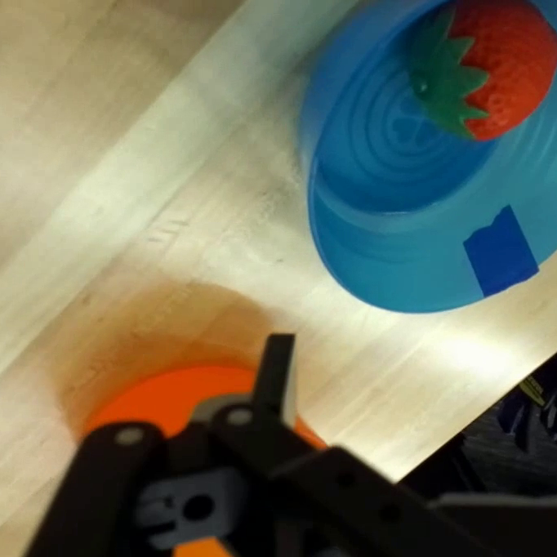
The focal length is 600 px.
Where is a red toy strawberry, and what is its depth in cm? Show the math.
Pixel: (515, 65)
Edges: (411, 70), (554, 70)
Size in the image = 554 - 411 = 143 px
Real size ≈ 4.6 cm
Distance from the camera = focal length × real size / size in the image = 600 × 4.6 / 143 = 19.3 cm
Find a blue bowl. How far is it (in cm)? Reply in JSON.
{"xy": [401, 274], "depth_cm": 23.7}
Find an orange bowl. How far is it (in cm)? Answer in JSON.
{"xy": [181, 396], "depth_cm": 25.6}
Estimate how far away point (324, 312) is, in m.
0.278
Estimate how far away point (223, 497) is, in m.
0.112
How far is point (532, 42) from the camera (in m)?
0.184
